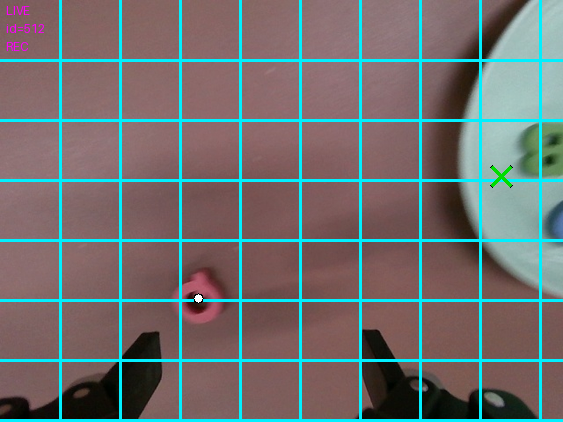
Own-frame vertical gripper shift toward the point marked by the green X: Up
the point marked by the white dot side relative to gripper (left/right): Left
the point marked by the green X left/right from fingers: 15 centimeters right
